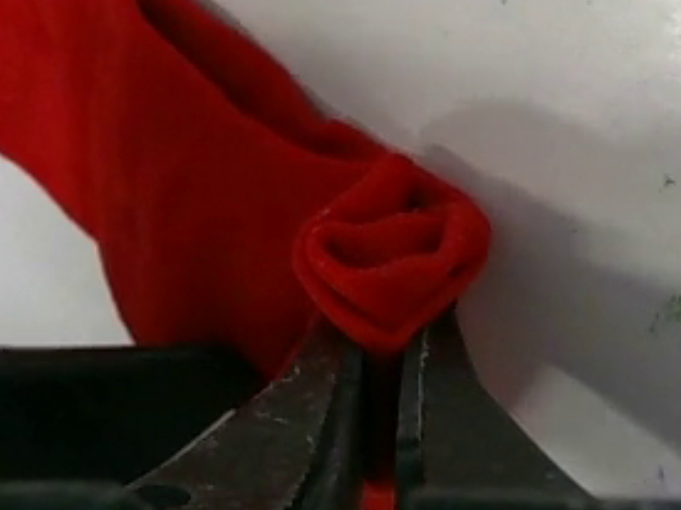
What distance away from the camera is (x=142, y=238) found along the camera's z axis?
197 mm

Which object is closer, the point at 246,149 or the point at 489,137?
the point at 489,137

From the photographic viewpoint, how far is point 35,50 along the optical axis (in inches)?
8.64

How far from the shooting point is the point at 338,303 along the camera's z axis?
0.132 meters

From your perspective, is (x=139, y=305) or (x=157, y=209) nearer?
(x=157, y=209)

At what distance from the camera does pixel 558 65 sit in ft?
0.402

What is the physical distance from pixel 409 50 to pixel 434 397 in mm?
60

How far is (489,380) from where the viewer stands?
0.161m

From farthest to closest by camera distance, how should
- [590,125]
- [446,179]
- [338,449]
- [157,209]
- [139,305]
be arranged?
[139,305] → [157,209] → [446,179] → [590,125] → [338,449]

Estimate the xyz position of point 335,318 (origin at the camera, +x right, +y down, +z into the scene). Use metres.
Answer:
(0.000, 0.008, 0.129)

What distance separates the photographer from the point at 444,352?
0.386ft

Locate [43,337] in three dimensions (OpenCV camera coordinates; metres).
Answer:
(-0.094, 0.026, 0.320)

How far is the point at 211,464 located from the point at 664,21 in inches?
2.74

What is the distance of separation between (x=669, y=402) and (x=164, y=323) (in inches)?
4.18

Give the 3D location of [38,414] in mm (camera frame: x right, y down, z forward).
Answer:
(-56, 29, 189)

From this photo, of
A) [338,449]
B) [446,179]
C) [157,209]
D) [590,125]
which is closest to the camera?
[338,449]

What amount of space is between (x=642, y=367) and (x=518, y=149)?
0.035 meters

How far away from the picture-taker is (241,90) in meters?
0.168

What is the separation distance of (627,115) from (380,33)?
4.3cm

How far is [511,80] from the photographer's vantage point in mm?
130

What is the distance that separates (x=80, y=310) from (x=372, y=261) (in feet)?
0.550

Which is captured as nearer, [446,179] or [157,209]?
[446,179]

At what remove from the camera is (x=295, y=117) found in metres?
0.163
